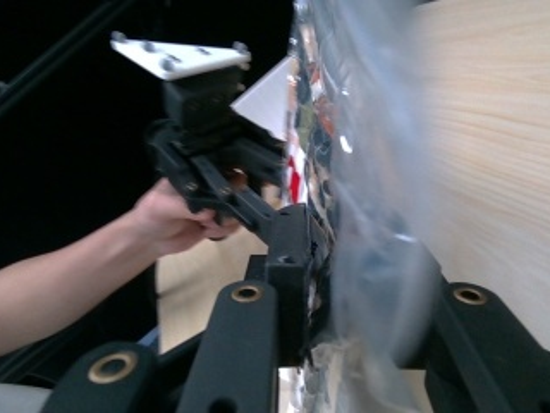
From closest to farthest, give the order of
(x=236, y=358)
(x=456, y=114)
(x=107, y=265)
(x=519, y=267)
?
(x=236, y=358) → (x=519, y=267) → (x=456, y=114) → (x=107, y=265)

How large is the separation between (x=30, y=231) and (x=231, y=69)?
3.783 ft

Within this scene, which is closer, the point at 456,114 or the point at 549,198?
the point at 549,198

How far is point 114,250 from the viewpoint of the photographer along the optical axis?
386mm

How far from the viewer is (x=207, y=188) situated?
25.2cm

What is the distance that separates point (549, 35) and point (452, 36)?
14.0 centimetres

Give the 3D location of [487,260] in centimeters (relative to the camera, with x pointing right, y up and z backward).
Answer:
(12.8, -3.3, -21.7)

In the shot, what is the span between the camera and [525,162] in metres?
0.25

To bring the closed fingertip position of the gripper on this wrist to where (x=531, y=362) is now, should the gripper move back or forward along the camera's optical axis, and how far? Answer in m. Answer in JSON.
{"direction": "back", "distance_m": 0.060}

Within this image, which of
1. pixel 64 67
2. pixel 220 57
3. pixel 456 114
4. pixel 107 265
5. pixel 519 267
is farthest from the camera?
pixel 64 67

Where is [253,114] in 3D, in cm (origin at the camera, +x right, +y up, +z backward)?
(-2.9, 12.6, -51.6)

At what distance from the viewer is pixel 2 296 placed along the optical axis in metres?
0.41

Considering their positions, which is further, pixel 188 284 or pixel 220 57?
pixel 188 284

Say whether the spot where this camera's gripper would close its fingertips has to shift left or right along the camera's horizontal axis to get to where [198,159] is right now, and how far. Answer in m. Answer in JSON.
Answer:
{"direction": "left", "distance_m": 0.069}

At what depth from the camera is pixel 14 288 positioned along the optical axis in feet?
1.33

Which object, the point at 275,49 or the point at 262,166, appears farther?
the point at 275,49

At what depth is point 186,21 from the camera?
106.5 cm

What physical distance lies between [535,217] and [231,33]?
3.503ft

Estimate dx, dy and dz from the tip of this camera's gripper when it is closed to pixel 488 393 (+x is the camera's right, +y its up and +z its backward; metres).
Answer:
(0.013, -0.019, 0.063)

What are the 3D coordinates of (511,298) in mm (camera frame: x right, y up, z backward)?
(127, -49, -192)

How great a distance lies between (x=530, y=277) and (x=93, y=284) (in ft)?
1.28

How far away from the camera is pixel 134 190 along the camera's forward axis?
1199mm

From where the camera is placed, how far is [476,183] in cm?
26.3

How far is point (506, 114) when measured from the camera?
0.29m

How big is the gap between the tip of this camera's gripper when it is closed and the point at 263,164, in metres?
0.16

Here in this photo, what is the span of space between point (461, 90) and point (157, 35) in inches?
36.98

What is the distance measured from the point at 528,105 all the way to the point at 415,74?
186mm
